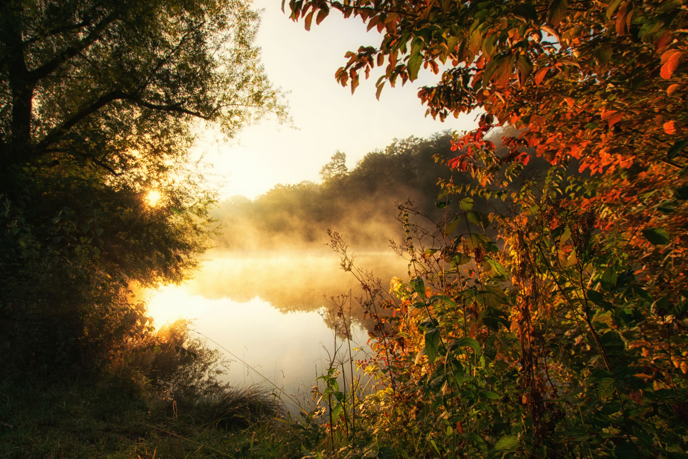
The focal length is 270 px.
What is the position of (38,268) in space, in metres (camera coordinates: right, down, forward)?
(-3.21, 0.41, 2.85)

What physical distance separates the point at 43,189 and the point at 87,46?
2.45 m

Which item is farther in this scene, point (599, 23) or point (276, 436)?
point (276, 436)

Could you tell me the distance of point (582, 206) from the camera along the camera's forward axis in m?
1.49

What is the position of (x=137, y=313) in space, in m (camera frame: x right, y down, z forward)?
(-2.50, 1.02, 3.29)

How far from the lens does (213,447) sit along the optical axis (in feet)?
6.00

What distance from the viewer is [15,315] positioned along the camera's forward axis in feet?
9.01

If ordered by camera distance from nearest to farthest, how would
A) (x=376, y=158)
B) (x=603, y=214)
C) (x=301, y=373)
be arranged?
1. (x=603, y=214)
2. (x=301, y=373)
3. (x=376, y=158)

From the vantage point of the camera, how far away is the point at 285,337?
5.25 metres

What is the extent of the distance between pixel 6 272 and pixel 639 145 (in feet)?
16.8

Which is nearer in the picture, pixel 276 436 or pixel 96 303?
pixel 276 436

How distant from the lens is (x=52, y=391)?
8.38 ft

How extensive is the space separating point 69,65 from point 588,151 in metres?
6.71

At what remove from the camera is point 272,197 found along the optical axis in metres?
32.3

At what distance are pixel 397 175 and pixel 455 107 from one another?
2479 cm

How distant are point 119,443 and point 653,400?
2.91 m

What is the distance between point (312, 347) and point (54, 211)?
13.1ft

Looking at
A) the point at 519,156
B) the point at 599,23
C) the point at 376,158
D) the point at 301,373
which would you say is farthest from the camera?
the point at 376,158

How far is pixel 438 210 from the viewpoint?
63.3ft

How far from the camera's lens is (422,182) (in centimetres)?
2425

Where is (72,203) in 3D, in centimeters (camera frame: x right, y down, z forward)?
(-353, -33, 353)

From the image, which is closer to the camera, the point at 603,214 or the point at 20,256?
the point at 603,214

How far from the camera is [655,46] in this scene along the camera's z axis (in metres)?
0.94
